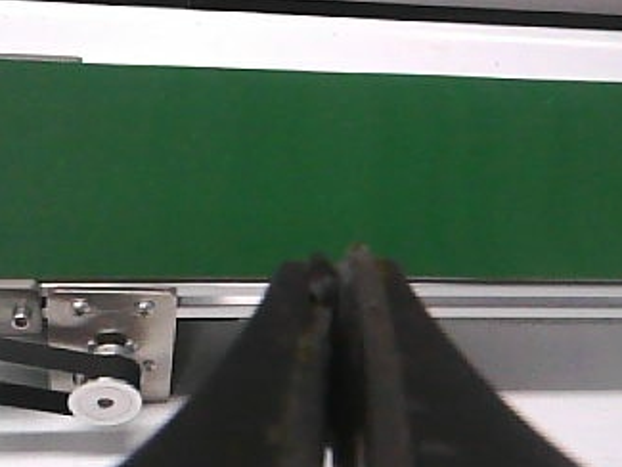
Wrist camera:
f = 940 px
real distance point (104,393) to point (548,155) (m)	0.236
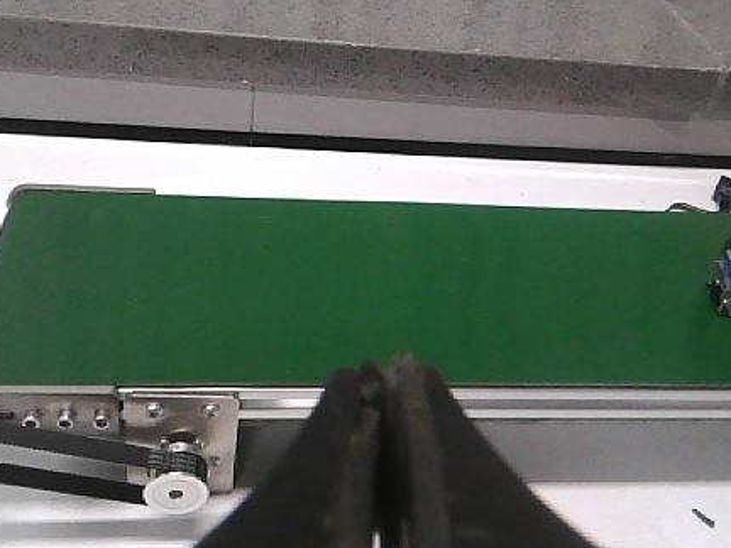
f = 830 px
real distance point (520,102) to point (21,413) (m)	0.452
